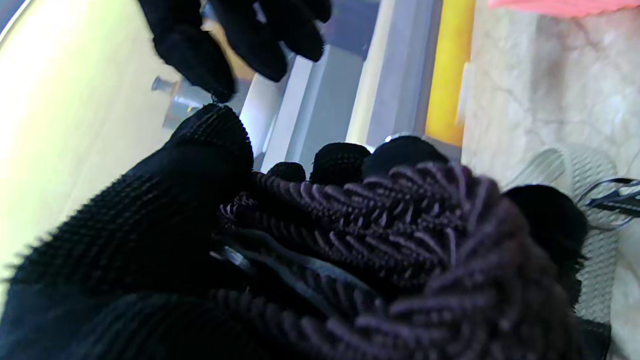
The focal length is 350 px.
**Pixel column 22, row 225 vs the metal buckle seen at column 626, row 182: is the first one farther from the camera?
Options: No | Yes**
Yes

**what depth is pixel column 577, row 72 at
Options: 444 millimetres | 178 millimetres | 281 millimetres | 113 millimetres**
281 millimetres

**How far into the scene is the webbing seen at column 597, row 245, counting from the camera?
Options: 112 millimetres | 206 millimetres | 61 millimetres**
206 millimetres

